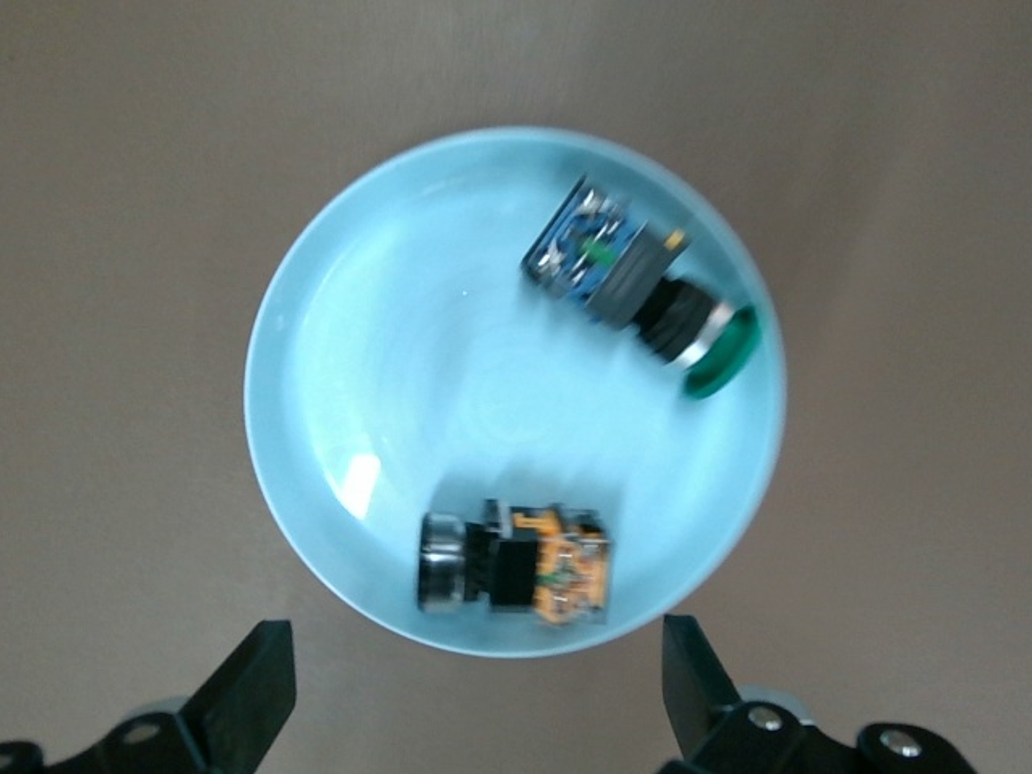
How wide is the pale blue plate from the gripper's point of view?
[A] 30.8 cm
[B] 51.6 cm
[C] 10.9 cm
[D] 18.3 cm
D
